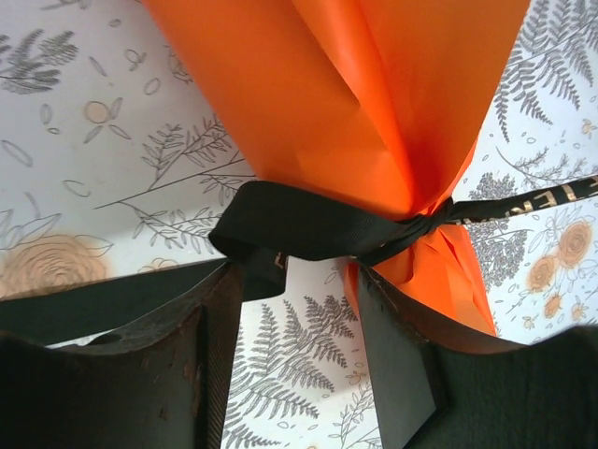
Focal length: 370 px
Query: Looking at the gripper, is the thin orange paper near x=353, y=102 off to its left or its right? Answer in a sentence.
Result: The side of the gripper that the thin orange paper near x=353, y=102 is on is the right.
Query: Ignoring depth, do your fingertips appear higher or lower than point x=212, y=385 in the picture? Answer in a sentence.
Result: The fingertips are higher in the picture.
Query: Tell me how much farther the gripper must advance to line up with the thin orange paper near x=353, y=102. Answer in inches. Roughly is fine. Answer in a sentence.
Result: Counting only the direction the gripper points, the thin orange paper near x=353, y=102 is ahead of the jaw tips by 1 inch.
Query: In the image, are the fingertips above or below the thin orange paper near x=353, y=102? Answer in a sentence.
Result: The fingertips appear below the thin orange paper near x=353, y=102 in the image.
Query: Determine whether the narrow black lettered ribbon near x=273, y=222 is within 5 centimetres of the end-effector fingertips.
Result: yes
